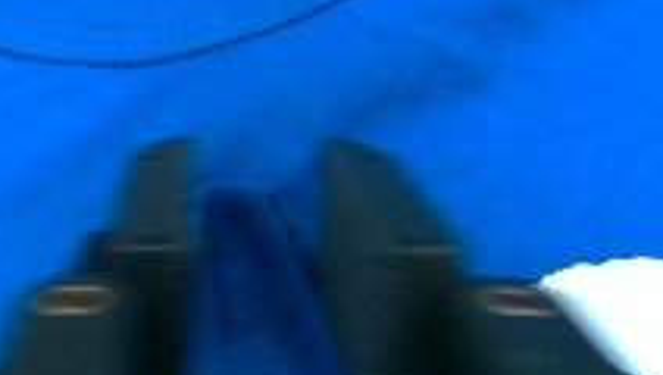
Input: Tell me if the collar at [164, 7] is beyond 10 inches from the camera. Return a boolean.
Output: False
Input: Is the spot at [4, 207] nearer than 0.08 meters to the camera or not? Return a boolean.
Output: False
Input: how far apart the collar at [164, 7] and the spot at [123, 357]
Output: About 85 millimeters
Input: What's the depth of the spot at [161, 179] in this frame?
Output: About 88 millimeters
